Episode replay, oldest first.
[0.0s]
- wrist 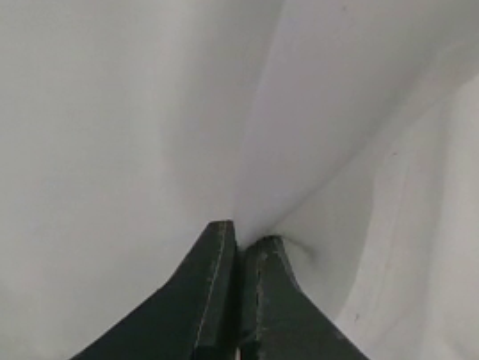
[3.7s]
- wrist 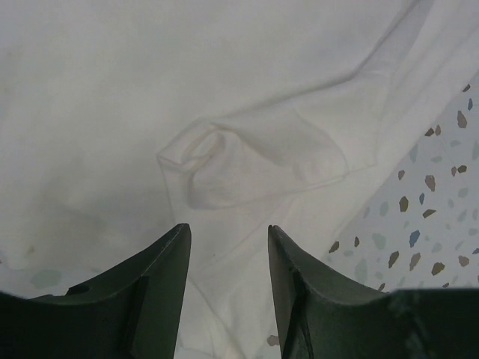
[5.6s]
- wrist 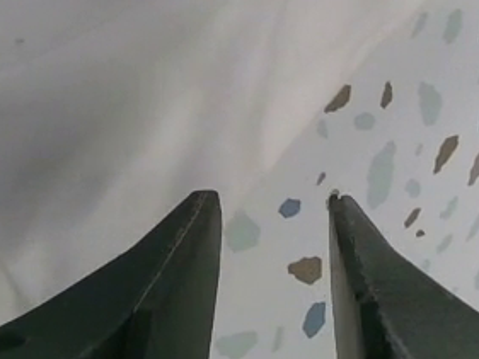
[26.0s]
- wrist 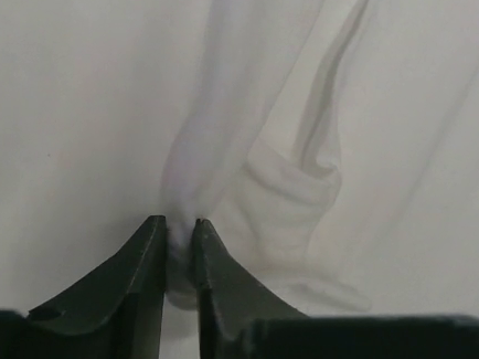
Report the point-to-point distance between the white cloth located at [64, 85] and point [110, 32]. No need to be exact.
24 millimeters
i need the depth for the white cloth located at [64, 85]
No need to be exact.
140 millimeters
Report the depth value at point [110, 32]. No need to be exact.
139 millimeters
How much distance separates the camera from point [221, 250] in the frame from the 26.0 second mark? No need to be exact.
110 millimeters
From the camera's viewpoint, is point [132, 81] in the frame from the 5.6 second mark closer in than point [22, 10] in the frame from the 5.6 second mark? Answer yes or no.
no
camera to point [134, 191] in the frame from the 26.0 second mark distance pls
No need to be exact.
155 millimeters
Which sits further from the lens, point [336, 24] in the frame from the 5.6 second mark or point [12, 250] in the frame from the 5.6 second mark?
point [336, 24] in the frame from the 5.6 second mark
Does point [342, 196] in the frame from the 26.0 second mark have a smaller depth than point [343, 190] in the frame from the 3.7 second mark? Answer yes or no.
yes
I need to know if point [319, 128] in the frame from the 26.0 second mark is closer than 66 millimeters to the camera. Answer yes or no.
no
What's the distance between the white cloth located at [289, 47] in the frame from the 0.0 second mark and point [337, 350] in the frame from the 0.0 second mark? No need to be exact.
131 millimeters
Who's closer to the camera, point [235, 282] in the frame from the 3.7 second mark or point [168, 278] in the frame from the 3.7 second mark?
point [168, 278] in the frame from the 3.7 second mark
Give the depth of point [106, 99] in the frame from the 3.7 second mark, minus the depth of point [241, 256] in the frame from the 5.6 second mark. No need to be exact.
-43 millimeters
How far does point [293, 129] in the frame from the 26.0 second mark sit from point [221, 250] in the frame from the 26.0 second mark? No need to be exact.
68 millimeters
